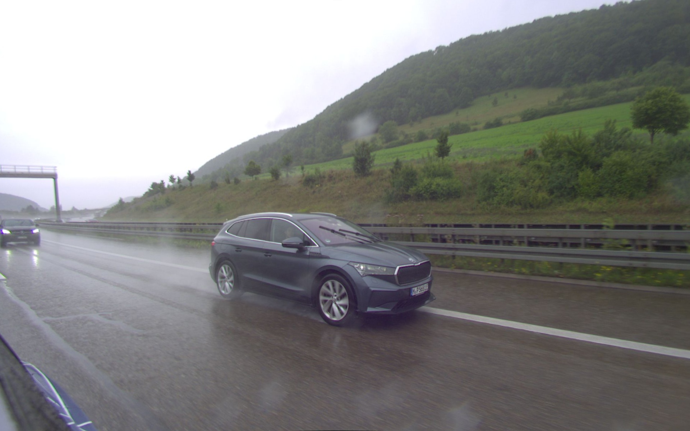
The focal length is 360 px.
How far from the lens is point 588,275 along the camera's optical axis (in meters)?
7.86

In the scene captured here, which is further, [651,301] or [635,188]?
[635,188]

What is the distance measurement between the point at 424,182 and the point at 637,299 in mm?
31097

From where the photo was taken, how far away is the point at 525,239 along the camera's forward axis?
1009 cm

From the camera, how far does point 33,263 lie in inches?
510

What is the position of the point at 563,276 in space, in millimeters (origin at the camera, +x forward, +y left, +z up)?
(8078, -5041, -1371)

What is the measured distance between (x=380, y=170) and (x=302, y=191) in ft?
43.8

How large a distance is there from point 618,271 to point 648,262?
56 cm

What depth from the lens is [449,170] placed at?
128 feet

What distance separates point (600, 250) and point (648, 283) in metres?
0.98

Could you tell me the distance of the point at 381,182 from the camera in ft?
162

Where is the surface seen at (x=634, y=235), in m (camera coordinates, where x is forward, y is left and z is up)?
(7.38, -6.06, -0.42)

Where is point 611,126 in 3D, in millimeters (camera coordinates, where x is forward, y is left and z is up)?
(30038, -22746, 7143)

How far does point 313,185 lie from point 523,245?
51059 mm

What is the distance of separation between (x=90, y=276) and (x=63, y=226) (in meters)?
47.9

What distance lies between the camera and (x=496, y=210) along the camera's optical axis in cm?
3140

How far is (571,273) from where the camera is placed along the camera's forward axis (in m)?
8.05

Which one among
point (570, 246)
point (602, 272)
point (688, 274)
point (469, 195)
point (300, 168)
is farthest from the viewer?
point (300, 168)

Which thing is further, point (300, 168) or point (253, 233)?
point (300, 168)

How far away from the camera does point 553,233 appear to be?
8.38 m

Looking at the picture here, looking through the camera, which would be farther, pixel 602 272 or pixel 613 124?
pixel 613 124

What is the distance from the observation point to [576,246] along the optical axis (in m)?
9.45

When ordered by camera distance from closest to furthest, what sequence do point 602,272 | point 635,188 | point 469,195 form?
point 602,272 < point 635,188 < point 469,195
